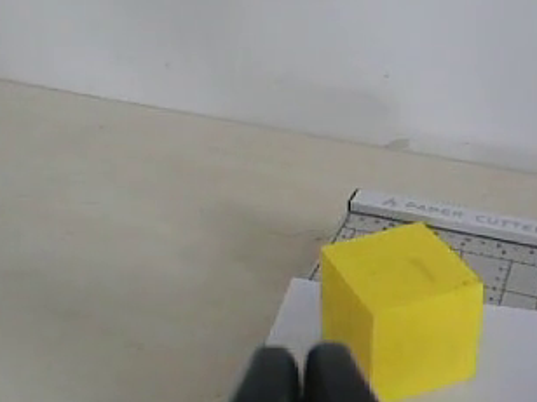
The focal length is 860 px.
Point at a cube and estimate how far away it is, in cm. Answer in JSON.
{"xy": [400, 293], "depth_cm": 40.6}
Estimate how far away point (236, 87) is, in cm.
77.2
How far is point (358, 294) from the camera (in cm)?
40.4
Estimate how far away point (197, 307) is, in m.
0.56
